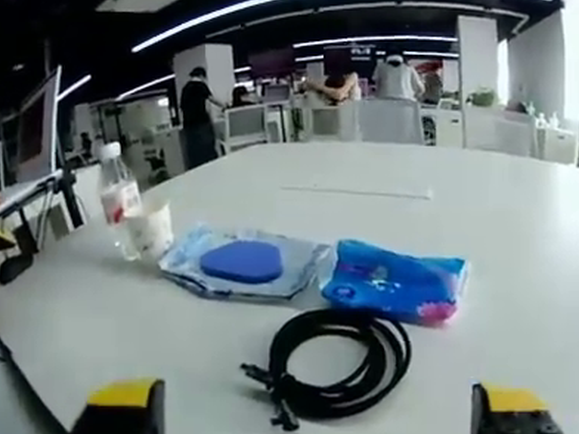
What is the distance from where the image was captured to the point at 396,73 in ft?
8.170

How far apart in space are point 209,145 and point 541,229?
12.221 ft

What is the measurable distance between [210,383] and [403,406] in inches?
5.85

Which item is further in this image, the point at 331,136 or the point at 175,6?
the point at 175,6

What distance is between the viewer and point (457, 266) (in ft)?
0.870

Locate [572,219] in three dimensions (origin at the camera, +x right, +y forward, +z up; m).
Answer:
(0.521, 0.397, 0.014)

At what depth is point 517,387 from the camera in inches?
6.23

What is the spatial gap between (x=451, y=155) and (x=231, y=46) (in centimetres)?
610.8

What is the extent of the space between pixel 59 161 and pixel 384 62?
2724mm

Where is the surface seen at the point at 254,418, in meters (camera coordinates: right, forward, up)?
(-0.027, 0.180, -0.138)

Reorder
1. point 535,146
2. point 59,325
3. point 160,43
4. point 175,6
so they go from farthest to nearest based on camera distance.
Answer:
1. point 160,43
2. point 175,6
3. point 535,146
4. point 59,325

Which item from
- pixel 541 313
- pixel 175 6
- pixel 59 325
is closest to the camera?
pixel 541 313

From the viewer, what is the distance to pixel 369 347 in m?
0.221

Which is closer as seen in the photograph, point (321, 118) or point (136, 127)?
point (321, 118)

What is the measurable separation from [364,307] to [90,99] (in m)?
6.320

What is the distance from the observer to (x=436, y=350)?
0.703 ft

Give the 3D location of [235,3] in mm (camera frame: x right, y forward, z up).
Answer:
(-858, 3797, 3218)

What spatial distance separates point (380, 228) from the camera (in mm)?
438

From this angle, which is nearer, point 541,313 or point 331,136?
point 541,313

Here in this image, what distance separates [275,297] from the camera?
0.989 ft

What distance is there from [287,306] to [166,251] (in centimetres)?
19.9

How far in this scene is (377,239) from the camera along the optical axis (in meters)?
0.405

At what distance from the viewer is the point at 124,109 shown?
16.834ft
